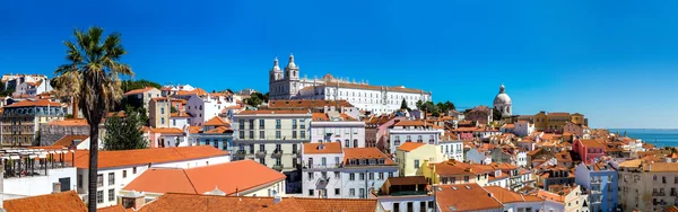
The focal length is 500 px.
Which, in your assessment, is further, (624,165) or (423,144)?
(624,165)

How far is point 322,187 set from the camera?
4972cm

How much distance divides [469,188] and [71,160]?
106ft

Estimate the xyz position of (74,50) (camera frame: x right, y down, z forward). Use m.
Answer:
(-9.04, -1.91, 17.00)

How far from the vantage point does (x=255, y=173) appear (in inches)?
1572

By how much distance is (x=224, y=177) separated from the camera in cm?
3616

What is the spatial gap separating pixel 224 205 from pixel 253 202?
134 cm

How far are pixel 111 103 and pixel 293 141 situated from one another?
135ft

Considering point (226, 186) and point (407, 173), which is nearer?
point (226, 186)

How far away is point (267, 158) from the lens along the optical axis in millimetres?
57938

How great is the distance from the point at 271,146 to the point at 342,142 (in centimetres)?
910

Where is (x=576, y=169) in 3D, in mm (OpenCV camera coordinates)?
(32734, 8786, 68562)

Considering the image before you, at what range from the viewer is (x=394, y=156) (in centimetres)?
6234

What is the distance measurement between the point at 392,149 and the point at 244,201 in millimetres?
43049

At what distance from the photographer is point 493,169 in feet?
200

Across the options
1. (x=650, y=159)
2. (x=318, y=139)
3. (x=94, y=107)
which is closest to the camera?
(x=94, y=107)

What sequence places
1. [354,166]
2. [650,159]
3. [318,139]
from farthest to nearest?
[650,159]
[318,139]
[354,166]

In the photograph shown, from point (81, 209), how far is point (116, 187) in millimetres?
14835

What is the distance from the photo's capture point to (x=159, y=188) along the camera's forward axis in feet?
106

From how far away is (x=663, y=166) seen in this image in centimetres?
6406

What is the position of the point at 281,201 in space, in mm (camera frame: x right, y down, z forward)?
(-2690, 4501, 23484)

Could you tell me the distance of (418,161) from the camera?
181 ft

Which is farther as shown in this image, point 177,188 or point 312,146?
point 312,146
